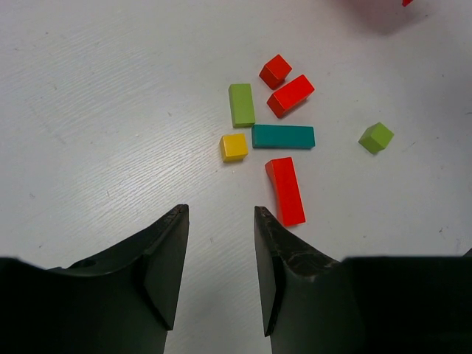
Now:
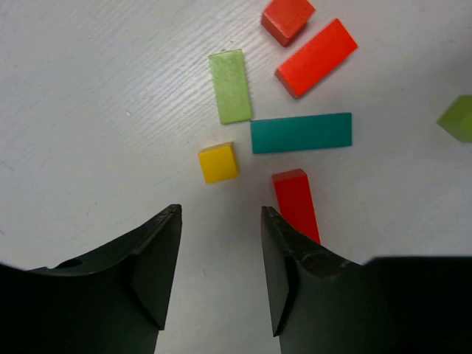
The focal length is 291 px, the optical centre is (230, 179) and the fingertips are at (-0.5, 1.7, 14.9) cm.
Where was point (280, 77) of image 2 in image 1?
[270, 104]
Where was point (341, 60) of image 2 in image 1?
[306, 95]
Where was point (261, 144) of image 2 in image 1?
[259, 141]
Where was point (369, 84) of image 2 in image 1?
[319, 116]
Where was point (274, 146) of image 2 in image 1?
[268, 143]
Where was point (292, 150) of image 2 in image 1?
[279, 148]
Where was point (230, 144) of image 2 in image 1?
[242, 134]
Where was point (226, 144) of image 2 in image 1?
[240, 133]
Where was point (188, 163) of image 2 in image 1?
[209, 151]
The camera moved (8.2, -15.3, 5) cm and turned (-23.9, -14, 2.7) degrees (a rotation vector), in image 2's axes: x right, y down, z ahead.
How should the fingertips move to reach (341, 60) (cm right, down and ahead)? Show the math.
In image 1: (306, 95)
Lens distortion: small
Corrected for the turn = (306, 95) rotated by (23.9, 14, -2.7) degrees = (415, -96)
Parallax in y = -96 - 60 = -156 px
Pixels from centre = -96 - 179 = -275 px
Depth = (focal length * move down - pixels from centre * move ahead) / parallax = (291 * (-15.3) - (-275) * 5) / (-156) = (-4452.3 - (-1375)) / (-156) = -3077.3 / (-156) = 19.7 cm
Right of the camera ≈ 7.6 cm
Down from the camera ≈ -8.2 cm
Offset = (right, down, depth) - fingertips = (7.6, -8.2, 19.7) - (-0.5, 1.7, 14.9) = (8.1, -9.9, 4.8) cm
Between the fingers? no
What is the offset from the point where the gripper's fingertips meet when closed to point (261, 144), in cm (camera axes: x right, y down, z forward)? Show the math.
In image 1: (259, 141)
Lens distortion: small
Corrected for the turn = (259, 141) rotated by (23.9, 14, -2.7) degrees = (341, -10)
Parallax in y = -10 - 144 = -154 px
Pixels from centre = -10 - 179 = -189 px
Depth = (focal length * move down - pixels from centre * move ahead) / parallax = (291 * (-15.3) - (-189) * 5) / (-154) = (-4452.3 - (-945)) / (-154) = -3507.3 / (-154) = 22.8 cm
Right of the camera = (x - centre x) * depth / focal length = (261 - 230) * 22.8 / 291 = 2.4 cm
Down from the camera = (y - centre y) * depth / focal length = (144 - 179) * 22.8 / 291 = -2.7 cm
Offset = (right, down, depth) - fingertips = (2.4, -2.7, 22.8) - (-0.5, 1.7, 14.9) = (2.9, -4.4, 7.9) cm
Between the fingers? no
